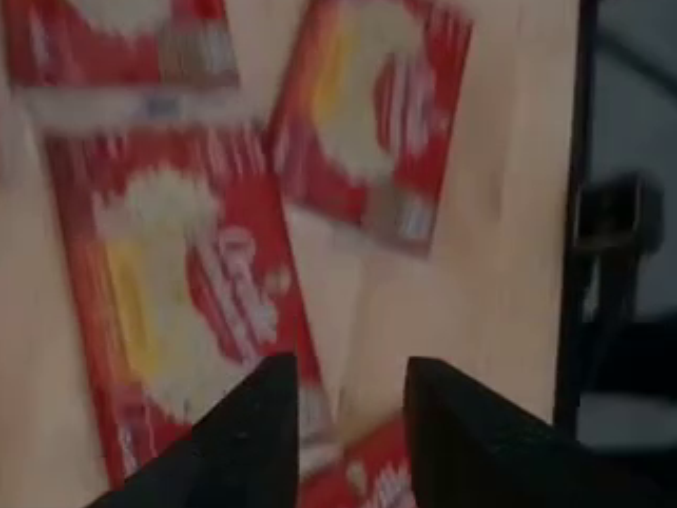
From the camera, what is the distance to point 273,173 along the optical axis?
0.34 meters

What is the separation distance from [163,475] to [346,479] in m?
0.27

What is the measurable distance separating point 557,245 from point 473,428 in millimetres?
395

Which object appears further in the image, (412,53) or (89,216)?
(412,53)

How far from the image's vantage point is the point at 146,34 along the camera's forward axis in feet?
1.05

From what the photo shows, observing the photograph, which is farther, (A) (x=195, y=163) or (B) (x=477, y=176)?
(B) (x=477, y=176)

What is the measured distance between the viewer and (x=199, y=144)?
320mm

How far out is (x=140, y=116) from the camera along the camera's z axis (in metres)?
0.31

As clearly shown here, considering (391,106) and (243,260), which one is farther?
(391,106)

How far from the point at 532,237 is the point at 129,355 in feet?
0.88

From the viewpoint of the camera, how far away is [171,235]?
0.30 meters

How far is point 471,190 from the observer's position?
0.42 meters

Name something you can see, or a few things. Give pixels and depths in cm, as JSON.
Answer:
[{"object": "bag", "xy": [180, 296], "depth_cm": 30.0}]

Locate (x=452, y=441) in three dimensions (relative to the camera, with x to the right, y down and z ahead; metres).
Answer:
(0.013, 0.022, 0.082)

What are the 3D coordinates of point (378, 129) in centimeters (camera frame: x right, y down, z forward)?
(2.1, -6.7, 37.5)

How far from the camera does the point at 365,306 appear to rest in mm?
363

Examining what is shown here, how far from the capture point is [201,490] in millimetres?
62

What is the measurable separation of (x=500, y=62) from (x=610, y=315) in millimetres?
179
